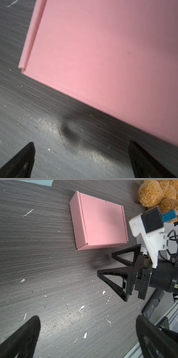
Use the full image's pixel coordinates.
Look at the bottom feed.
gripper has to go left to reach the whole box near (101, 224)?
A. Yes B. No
B.
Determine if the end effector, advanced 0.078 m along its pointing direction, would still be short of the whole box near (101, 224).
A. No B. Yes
B.
